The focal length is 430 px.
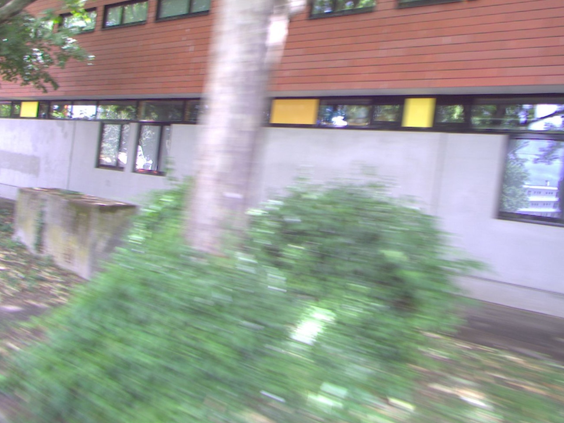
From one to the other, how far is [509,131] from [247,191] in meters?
6.54

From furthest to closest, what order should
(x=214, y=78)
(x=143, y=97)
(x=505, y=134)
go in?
(x=143, y=97)
(x=505, y=134)
(x=214, y=78)

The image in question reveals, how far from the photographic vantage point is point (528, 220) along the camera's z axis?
767cm

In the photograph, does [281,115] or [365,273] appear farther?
[281,115]

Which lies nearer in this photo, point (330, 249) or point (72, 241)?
point (330, 249)

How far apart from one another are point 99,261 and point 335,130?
593 cm

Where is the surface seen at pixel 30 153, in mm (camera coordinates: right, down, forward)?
(-9899, -2192, 17406)

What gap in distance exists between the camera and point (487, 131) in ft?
26.5

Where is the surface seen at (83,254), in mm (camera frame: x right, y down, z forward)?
(-2663, 566, 5918)

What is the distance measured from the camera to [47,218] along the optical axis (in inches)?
255

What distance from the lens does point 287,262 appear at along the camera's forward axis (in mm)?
3553

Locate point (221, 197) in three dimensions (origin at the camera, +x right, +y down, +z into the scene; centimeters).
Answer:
(-46, -11, 331)

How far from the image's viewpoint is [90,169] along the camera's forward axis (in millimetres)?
15079

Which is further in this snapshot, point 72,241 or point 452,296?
point 72,241

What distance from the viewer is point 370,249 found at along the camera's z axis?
3800 mm

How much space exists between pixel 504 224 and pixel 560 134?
1.78 meters

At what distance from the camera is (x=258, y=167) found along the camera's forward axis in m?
3.41

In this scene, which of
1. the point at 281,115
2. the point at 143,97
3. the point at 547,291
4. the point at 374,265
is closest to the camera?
the point at 374,265

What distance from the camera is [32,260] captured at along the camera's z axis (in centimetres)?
642

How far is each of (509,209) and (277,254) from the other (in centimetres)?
568

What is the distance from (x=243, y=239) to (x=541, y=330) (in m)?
5.26

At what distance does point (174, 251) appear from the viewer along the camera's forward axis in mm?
3730

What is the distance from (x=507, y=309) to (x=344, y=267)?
5129mm
